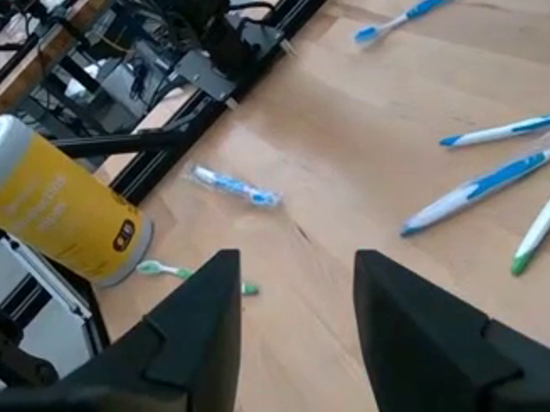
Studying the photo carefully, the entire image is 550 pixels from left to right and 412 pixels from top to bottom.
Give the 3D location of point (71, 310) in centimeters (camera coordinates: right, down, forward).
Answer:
(-24.9, 12.7, 66.2)

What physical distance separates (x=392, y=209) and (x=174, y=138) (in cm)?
36.9

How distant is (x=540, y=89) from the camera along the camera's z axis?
17.42 inches

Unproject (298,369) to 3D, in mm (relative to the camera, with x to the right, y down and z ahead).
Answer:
(18, 127, 434)

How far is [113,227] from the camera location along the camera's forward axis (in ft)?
2.071

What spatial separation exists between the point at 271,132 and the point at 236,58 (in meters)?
0.141

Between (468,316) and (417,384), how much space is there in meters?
0.012

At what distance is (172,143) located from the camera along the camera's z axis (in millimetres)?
734

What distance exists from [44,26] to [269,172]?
5.136ft

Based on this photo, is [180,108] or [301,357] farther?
[180,108]

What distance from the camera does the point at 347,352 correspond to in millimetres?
416

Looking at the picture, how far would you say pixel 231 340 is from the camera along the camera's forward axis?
0.086 meters

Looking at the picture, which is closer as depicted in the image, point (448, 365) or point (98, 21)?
point (448, 365)

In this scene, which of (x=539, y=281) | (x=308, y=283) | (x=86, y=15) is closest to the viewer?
(x=539, y=281)

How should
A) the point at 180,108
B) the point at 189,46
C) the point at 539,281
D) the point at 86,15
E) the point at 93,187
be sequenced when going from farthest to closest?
the point at 86,15 → the point at 180,108 → the point at 189,46 → the point at 93,187 → the point at 539,281

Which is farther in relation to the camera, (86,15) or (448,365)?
(86,15)

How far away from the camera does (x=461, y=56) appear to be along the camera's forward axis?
519 mm

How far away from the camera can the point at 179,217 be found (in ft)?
2.175

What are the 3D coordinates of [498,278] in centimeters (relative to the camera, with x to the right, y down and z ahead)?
(15.1, 4.8, 37.7)

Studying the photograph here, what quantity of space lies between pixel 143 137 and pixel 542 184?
0.494 metres

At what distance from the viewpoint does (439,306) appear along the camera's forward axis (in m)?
0.080

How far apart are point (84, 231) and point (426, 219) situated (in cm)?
37.7

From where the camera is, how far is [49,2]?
1.985 metres
